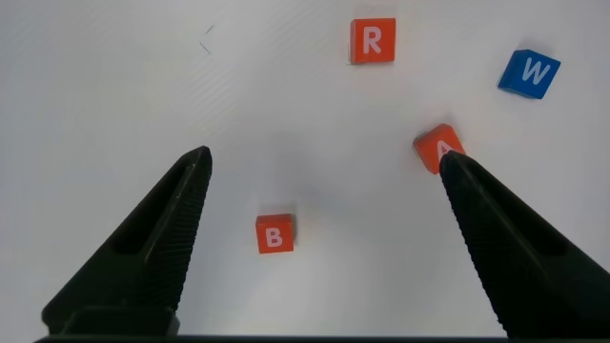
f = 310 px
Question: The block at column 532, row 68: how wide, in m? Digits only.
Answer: 0.03

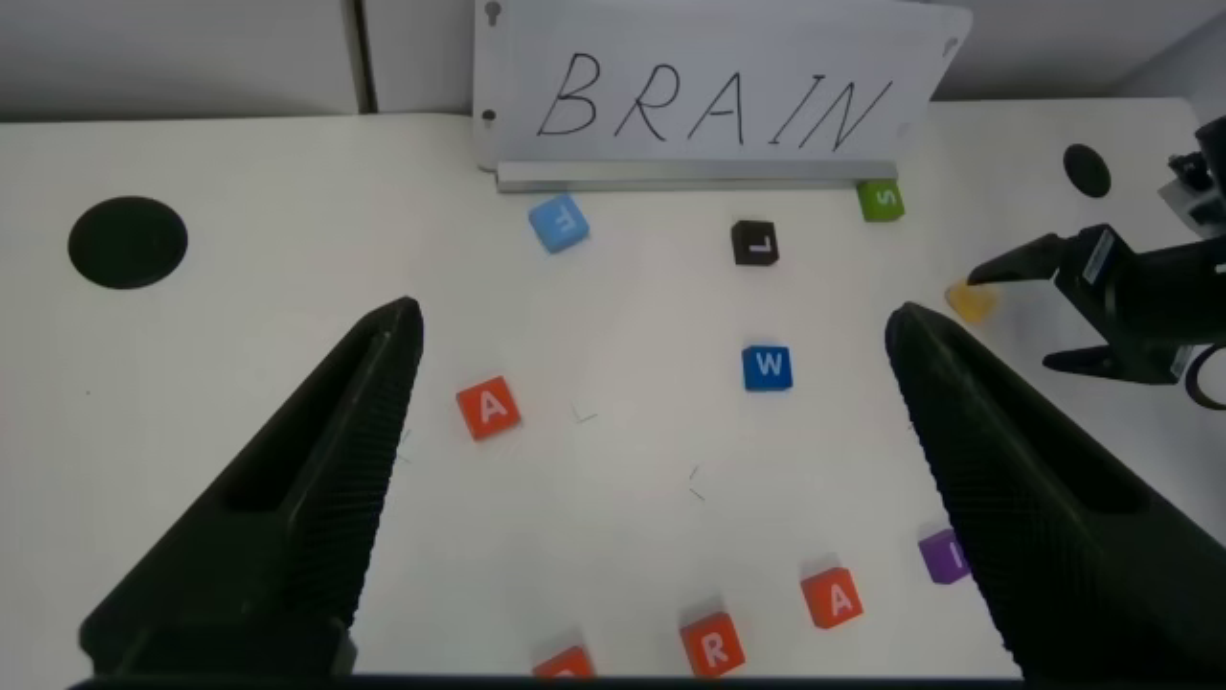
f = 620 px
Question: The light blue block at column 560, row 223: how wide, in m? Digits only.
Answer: 0.03

